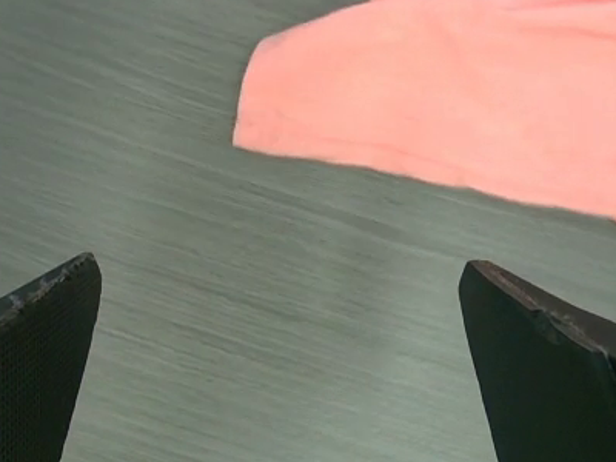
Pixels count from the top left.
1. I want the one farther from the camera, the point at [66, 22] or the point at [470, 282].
point at [66, 22]
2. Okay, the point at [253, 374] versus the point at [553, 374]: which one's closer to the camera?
point at [553, 374]
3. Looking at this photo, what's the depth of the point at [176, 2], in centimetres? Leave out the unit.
38.1
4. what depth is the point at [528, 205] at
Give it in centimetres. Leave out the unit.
36.9
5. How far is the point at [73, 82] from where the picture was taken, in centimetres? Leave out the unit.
37.8
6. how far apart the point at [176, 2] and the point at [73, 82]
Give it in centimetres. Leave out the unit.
8.4
